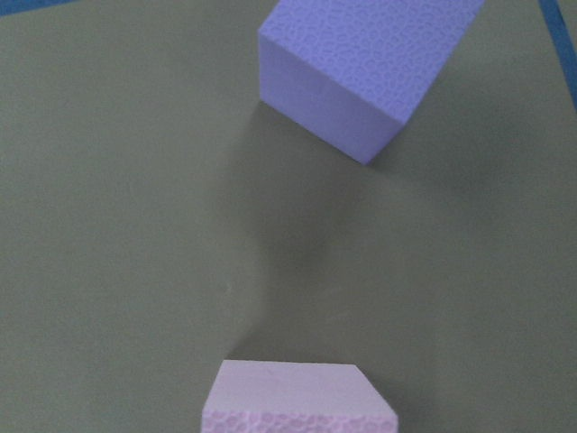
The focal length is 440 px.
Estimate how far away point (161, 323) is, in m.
0.197
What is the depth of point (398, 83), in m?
0.150
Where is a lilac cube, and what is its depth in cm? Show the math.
Position in the image: (257, 396)
Edges: (208, 396), (380, 396)
Apparent size = 380 - 208 = 172 px
Physical size ≈ 5.6 cm
Depth = focal length · physical size / apparent size = 440 · 5.6 / 172 = 14.3 cm
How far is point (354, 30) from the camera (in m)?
0.151
